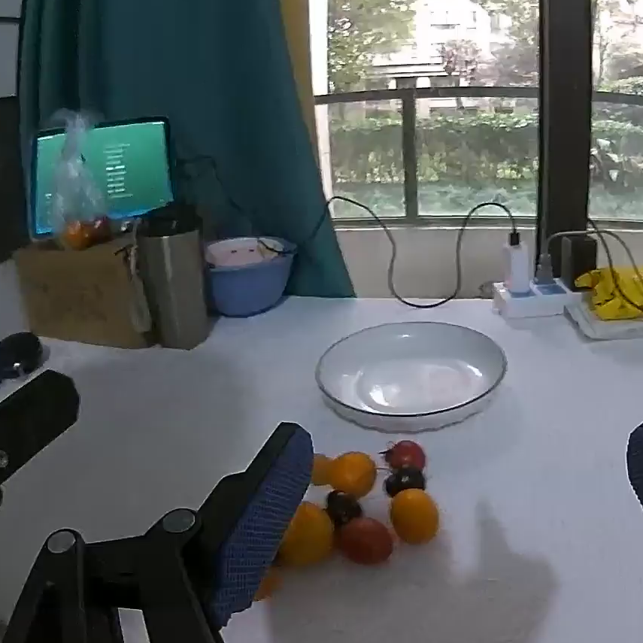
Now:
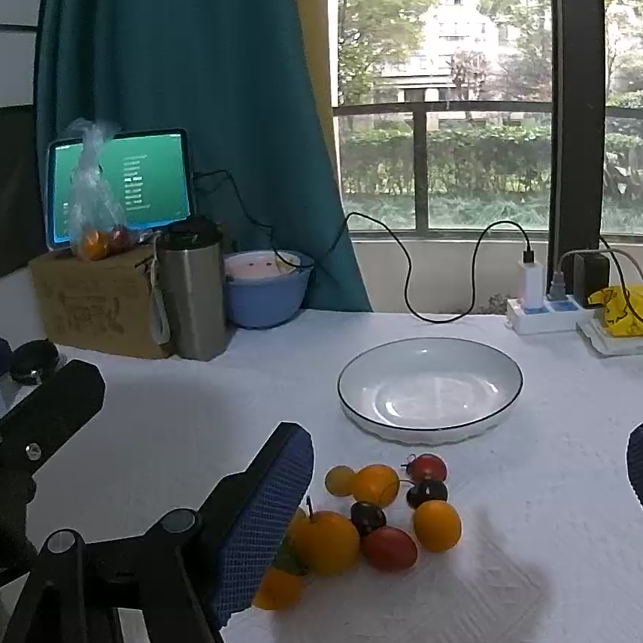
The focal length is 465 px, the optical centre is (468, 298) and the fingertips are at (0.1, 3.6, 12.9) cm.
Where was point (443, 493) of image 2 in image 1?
[421, 482]
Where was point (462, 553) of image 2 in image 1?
[443, 545]
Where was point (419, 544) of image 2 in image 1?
[396, 535]
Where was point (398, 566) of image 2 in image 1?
[375, 558]
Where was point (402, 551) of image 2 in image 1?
[379, 543]
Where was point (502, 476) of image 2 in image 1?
[486, 464]
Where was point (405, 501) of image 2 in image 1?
[383, 490]
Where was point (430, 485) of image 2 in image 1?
[408, 473]
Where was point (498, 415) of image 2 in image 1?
[480, 400]
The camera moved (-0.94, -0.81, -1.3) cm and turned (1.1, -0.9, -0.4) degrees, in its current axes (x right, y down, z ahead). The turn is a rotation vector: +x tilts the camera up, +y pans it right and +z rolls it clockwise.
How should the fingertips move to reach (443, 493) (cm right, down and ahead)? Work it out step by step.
Same point in image 1: (421, 482)
Lens distortion: small
Without the rotation = (421, 482) rotated by (-1.1, 0.9, 0.4) degrees = (427, 492)
Disparity in x = 427 − 443 = -16 px
Pixels from centre = 427 − 468 = -41 px
Depth = (focal length × move right − pixels from centre × move ahead) / disparity = (465 × (-0.94) − (-41) × (-1.3)) / (-16) = (-437.1 − 53.3) / (-16) = -490.4 / (-16) = 30.6 cm
Right of the camera ≈ -1.8 cm
Down from the camera ≈ 13.8 cm
Offset = (right, down, depth) − fingertips = (-1.8, 13.8, 30.6) − (0.1, 3.6, 12.9) = (-1.9, 10.2, 17.7) cm
Would closing now pinch that exact spot? no
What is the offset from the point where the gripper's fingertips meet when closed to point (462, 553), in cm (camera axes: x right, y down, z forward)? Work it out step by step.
Same point in image 1: (443, 545)
Lens distortion: too large to triangulate
Estimated depth ≈ 27.2 cm
Right of the camera ≈ -0.4 cm
Down from the camera ≈ 16.8 cm
Offset = (right, down, depth) − fingertips = (-0.4, 16.8, 27.2) − (0.1, 3.6, 12.9) = (-0.5, 13.2, 14.3) cm
Would closing now pinch that exact spot? no
